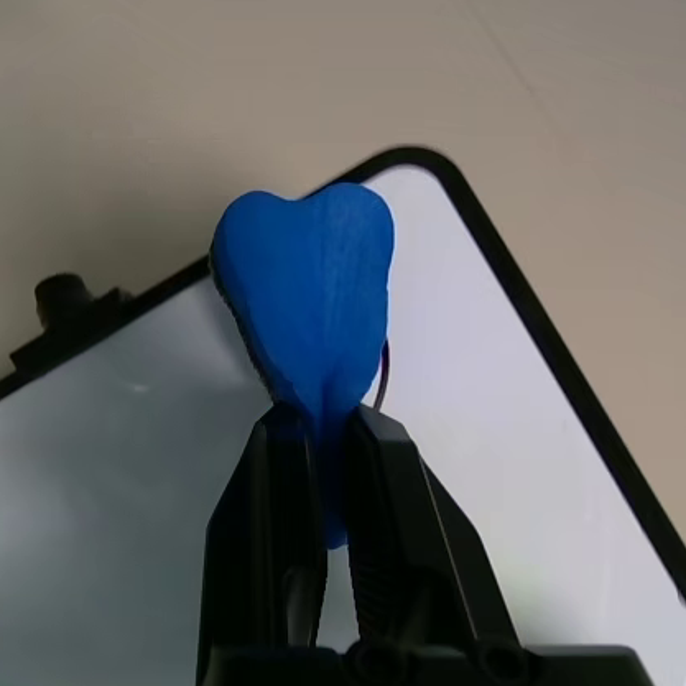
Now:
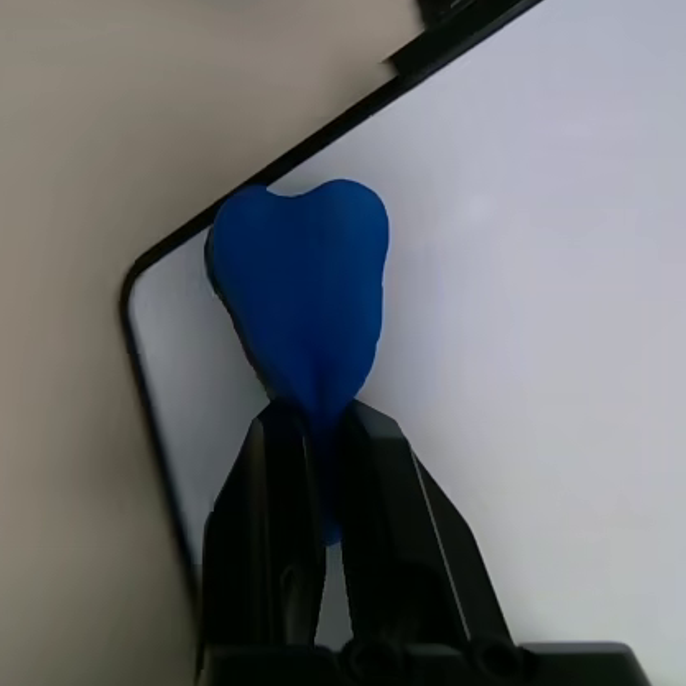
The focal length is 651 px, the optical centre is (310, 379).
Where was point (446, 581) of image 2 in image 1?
on the gripper
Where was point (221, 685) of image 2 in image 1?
on the gripper
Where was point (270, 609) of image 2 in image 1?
on the gripper
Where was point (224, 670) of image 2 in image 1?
on the gripper
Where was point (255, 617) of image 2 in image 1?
on the gripper
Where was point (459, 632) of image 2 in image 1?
on the gripper
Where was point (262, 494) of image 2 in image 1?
on the gripper
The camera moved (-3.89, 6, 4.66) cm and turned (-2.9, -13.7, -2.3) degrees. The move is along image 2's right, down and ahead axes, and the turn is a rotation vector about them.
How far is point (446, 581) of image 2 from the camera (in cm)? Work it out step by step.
In image 1: it moves with the camera, so can't triangulate
Estimated depth ≈ 8.3 cm
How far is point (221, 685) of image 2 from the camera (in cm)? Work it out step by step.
In image 1: it moves with the camera, so can't triangulate
Estimated depth ≈ 6.4 cm
